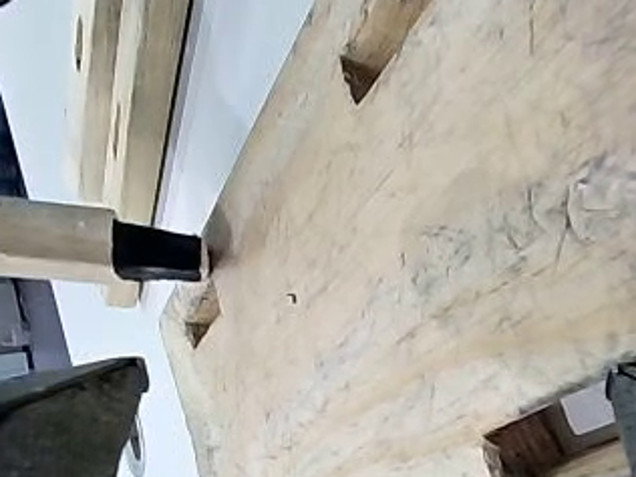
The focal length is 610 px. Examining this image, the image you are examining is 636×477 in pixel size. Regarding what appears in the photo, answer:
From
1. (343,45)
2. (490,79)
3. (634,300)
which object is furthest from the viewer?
(343,45)

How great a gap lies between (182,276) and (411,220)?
12.8 cm

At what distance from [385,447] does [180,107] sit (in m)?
0.208

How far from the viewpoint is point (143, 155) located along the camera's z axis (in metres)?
0.314

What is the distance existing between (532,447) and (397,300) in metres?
0.041

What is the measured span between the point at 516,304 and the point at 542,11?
0.160 ft

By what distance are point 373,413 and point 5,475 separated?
3.35 inches

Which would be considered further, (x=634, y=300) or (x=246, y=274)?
(x=246, y=274)

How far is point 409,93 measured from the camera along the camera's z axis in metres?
0.125

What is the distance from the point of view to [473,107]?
0.392ft

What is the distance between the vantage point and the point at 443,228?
4.48 inches

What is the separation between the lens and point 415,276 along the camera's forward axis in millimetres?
123

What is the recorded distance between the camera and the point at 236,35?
0.809 feet

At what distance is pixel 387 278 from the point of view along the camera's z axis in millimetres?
130

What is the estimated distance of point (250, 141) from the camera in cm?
20.2

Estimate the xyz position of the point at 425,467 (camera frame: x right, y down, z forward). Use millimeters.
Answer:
(22, 48, 121)

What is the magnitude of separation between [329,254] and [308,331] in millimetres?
23

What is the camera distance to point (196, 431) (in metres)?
0.247

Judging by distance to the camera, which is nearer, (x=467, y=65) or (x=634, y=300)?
(x=634, y=300)

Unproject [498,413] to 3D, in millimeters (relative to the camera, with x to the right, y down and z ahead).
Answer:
(32, 31, 104)

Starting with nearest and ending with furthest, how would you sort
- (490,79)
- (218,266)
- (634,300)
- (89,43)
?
(634,300), (490,79), (218,266), (89,43)

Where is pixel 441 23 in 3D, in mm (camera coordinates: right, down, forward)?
(25, -42, 128)

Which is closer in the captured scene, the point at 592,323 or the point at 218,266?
the point at 592,323
